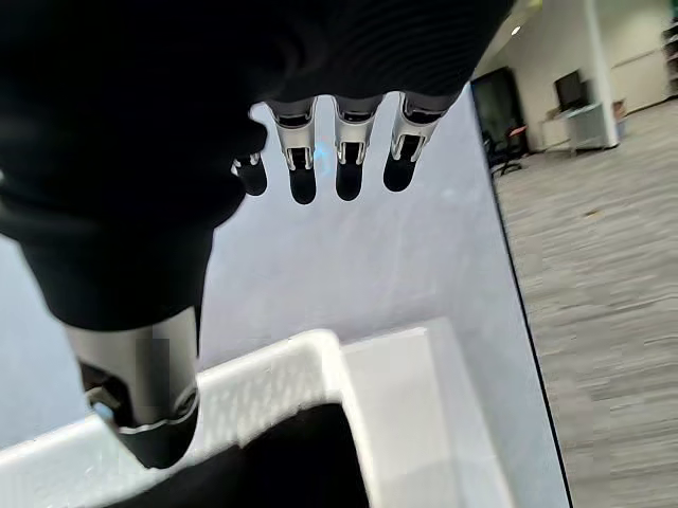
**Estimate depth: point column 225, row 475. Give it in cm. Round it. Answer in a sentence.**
The camera's distance to point column 225, row 475 comes out to 11 cm.

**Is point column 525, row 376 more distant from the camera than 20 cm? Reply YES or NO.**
YES

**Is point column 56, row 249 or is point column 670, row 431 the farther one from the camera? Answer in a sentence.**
Between point column 670, row 431 and point column 56, row 249, the one that lies farther from the camera is point column 670, row 431.

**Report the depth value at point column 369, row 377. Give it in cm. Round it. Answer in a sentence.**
Judging by eye, point column 369, row 377 is 41 cm from the camera.

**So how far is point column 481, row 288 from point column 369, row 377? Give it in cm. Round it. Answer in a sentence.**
The real-world distance between point column 481, row 288 and point column 369, row 377 is approximately 23 cm.

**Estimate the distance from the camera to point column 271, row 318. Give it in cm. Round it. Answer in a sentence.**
Point column 271, row 318 sits 60 cm from the camera.

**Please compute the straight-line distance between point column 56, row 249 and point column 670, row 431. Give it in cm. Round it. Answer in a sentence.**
Measured point to point, point column 56, row 249 and point column 670, row 431 are 140 cm apart.

